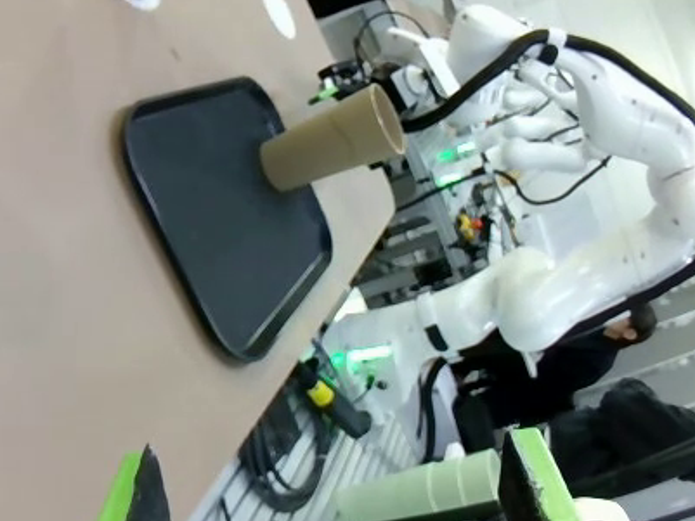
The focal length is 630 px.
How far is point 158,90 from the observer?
1.938 ft

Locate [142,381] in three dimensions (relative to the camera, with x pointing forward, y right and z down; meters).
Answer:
(0.454, -0.153, 0.093)

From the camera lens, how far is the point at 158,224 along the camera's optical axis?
1.682 feet

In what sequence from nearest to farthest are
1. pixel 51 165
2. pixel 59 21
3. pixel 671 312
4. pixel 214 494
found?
pixel 51 165
pixel 59 21
pixel 214 494
pixel 671 312

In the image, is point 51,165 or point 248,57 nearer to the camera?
point 51,165

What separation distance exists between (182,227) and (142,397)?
0.571 ft

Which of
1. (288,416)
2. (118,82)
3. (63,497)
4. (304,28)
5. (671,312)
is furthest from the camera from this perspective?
(671,312)

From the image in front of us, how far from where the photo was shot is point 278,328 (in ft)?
2.090

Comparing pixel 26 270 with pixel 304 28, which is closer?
pixel 26 270

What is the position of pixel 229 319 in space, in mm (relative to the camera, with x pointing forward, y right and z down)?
(585, -110, 56)

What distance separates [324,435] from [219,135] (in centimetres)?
52.9

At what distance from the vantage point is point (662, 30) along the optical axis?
4.638m

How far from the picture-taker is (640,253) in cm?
83.9

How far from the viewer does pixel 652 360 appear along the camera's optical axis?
4.362 meters

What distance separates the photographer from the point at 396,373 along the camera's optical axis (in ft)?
3.675

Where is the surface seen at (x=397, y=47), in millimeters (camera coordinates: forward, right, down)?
(818, 71, -285)

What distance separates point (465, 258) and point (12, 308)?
7.916ft

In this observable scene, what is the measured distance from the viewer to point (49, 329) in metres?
0.384

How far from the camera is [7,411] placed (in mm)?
333

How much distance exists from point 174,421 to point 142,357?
0.056 m

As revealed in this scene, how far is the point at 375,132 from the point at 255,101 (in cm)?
18.6

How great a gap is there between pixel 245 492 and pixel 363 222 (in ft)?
1.510

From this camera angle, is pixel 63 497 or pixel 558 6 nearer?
pixel 63 497
